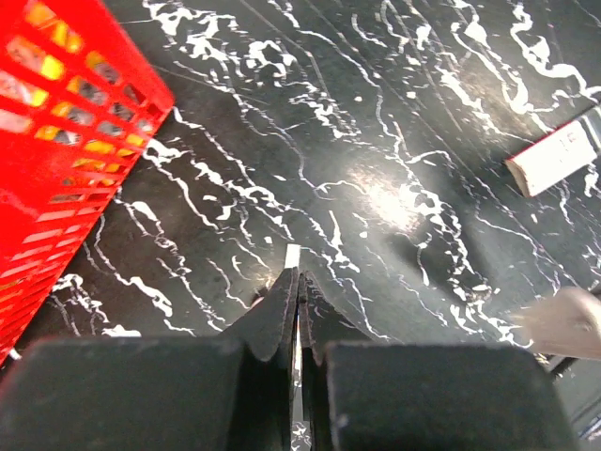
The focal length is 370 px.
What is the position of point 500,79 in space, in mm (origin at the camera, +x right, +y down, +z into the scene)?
(183, -138, 334)

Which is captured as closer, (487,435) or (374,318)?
(487,435)

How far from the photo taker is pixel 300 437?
75 millimetres

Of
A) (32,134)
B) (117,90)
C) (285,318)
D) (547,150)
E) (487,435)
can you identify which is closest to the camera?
(487,435)

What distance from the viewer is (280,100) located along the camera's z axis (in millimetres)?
338

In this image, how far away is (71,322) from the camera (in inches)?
14.19

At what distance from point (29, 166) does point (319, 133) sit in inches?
8.87

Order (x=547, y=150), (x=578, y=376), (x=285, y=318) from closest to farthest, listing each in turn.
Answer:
(x=285, y=318) < (x=547, y=150) < (x=578, y=376)

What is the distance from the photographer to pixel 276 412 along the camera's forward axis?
0.061m

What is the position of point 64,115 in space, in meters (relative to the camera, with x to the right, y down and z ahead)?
(-0.130, -0.062, 0.199)

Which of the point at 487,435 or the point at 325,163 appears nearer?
the point at 487,435

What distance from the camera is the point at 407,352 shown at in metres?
0.034

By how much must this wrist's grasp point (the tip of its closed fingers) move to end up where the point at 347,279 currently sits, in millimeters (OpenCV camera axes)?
(46, 29, 205)

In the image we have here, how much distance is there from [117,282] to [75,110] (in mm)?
199

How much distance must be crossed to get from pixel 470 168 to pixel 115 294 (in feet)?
1.187

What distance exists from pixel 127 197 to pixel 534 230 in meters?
0.391

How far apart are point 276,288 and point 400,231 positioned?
256 mm

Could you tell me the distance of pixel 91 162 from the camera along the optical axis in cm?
26.3

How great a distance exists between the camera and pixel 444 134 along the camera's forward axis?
0.340m

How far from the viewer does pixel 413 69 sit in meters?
0.334

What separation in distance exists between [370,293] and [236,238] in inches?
5.52

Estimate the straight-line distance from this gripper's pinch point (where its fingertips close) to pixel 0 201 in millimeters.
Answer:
168

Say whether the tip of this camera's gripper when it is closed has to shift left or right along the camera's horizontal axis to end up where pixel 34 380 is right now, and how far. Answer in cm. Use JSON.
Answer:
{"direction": "left", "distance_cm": 2.2}

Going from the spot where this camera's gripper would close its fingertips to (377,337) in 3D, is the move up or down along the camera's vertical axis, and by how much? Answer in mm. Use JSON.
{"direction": "down", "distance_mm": 88}

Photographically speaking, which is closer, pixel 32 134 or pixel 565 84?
pixel 32 134

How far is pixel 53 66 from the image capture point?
0.174m

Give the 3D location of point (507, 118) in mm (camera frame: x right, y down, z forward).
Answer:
(191, -102, 338)
